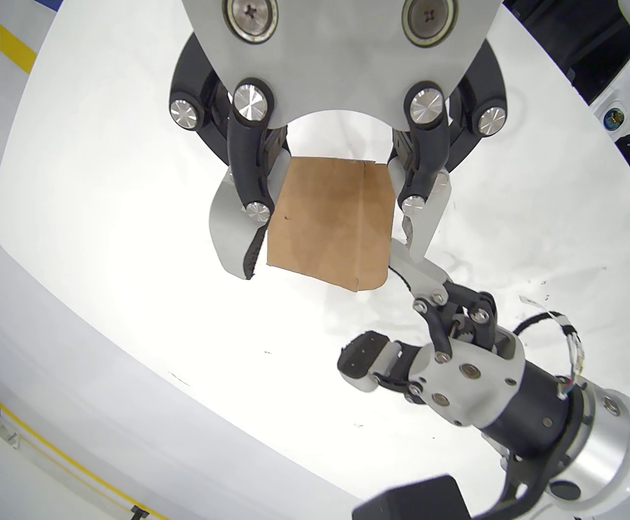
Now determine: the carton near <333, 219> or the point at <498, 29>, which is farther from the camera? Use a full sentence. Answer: Comparing how far the carton near <333, 219> and the point at <498, 29> are from the camera, the farther is the point at <498, 29>.
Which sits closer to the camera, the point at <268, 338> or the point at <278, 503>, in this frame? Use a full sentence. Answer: In the comparison between the point at <268, 338> and the point at <278, 503>, the closer to the camera is the point at <268, 338>.
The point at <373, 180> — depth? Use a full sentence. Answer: The picture puts the point at <373, 180> at a depth of 141 millimetres.
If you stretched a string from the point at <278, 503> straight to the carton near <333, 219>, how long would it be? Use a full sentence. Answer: Taking depth into account, the point at <278, 503> and the carton near <333, 219> are 2001 millimetres apart.
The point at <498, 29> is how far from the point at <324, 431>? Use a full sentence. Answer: distance from the point at <324, 431> to the point at <498, 29> is roughly 521 millimetres
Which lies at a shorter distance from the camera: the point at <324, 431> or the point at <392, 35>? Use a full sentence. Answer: Out of the point at <324, 431> and the point at <392, 35>, closest to the camera is the point at <392, 35>.
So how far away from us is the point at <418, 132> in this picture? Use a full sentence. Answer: In this image, the depth of the point at <418, 132> is roughly 62 millimetres.
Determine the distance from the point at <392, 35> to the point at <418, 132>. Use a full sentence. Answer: A string stretched from the point at <392, 35> to the point at <418, 132> would measure 22 millimetres.
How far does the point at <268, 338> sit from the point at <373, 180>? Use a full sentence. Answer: The vector from the point at <373, 180> to the point at <268, 338> has a length of 245 millimetres.
